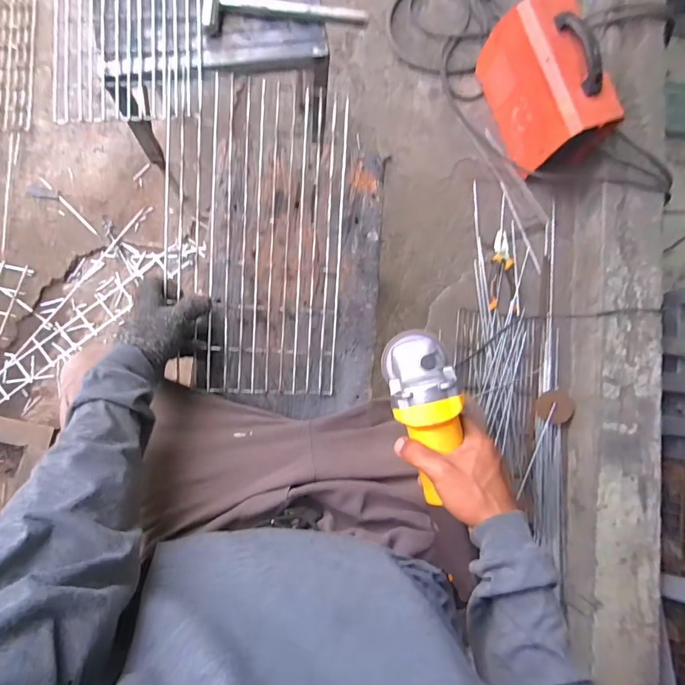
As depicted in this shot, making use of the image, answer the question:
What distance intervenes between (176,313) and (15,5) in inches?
47.04

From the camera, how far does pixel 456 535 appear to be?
0.423 meters

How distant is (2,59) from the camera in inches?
41.23

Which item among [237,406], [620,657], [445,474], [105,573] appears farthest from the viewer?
[620,657]

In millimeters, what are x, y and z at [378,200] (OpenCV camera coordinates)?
(51, -209, 641)

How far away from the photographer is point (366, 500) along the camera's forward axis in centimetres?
46.1

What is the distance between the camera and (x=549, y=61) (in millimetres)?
945

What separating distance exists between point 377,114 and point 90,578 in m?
1.150

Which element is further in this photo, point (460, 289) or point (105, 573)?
point (460, 289)

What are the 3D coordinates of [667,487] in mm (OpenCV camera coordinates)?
(756, 341, 1007)

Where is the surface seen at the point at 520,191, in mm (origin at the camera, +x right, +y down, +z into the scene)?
(443, -377, 1108)

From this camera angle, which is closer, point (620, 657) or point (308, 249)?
point (308, 249)

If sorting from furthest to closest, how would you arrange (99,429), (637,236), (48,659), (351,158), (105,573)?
(637,236) → (351,158) → (99,429) → (105,573) → (48,659)

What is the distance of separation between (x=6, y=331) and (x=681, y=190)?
199.2 cm

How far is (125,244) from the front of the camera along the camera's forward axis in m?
1.002

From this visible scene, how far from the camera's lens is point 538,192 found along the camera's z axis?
114.2 cm

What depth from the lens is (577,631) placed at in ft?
2.928

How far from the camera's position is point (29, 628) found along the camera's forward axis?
0.735 ft

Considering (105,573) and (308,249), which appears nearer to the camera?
(105,573)

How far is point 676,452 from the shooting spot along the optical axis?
1.198 meters

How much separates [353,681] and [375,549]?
0.121m

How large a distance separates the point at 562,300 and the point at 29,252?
51.40 inches

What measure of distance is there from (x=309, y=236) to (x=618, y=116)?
2.645 ft
